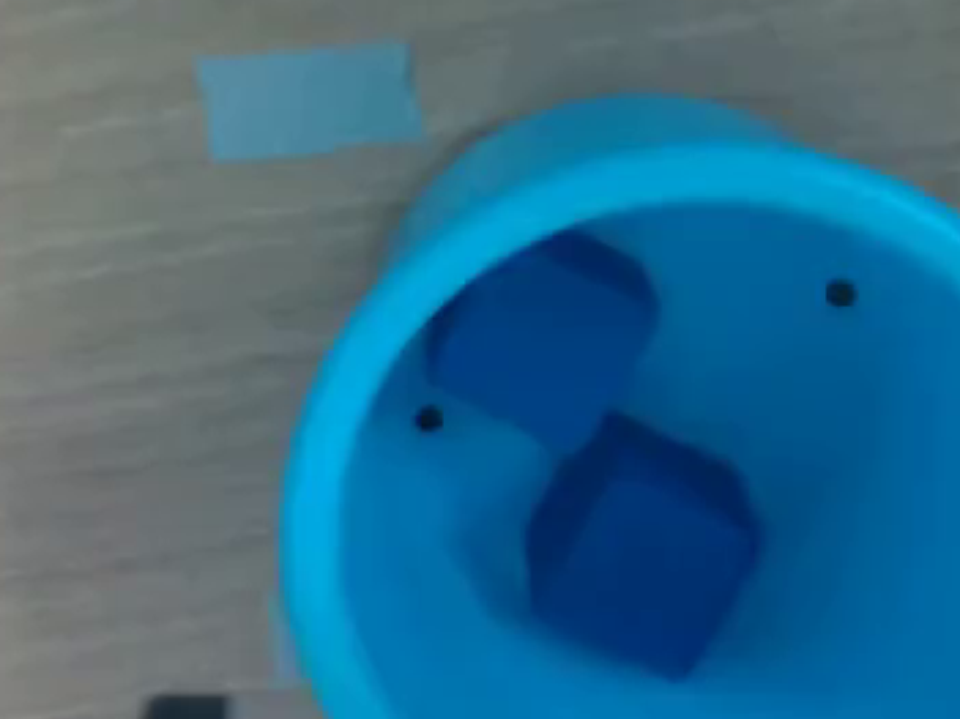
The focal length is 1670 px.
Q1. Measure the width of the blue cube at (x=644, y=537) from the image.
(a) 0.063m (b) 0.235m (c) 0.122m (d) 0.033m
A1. d

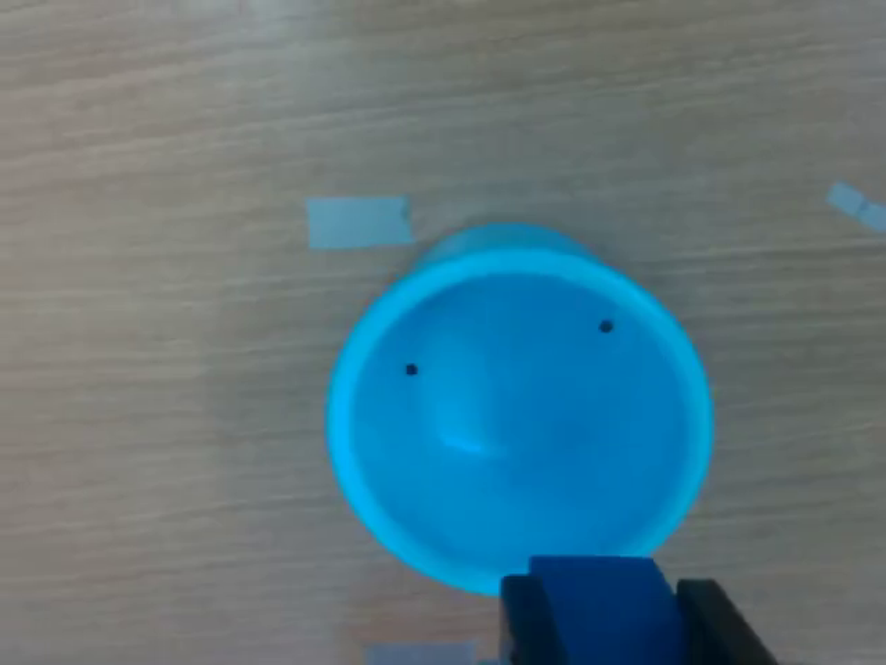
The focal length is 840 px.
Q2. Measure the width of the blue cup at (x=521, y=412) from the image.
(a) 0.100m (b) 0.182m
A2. a

